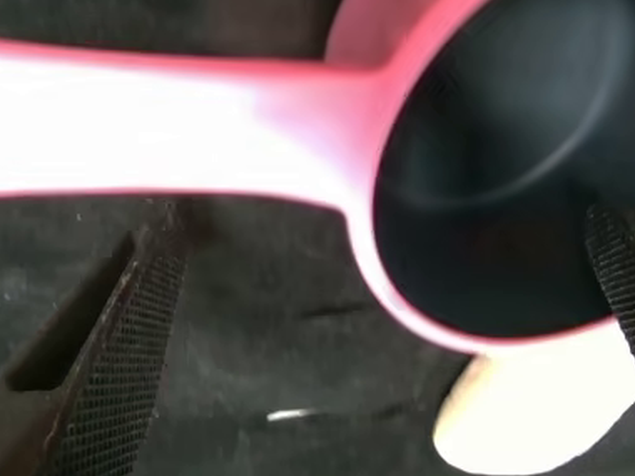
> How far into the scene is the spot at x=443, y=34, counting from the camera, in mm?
71 millimeters
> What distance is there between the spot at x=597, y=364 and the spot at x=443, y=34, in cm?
15.2 centimeters
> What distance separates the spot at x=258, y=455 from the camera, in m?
0.205 meters
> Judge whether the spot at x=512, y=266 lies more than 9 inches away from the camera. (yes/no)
No
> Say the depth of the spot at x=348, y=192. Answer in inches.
3.2 inches
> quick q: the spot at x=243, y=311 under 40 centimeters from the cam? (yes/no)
Yes
